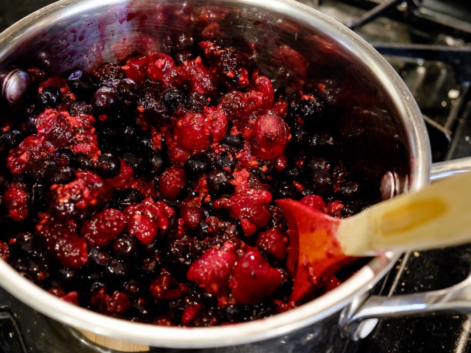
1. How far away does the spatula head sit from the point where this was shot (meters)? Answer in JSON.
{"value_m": 0.282}
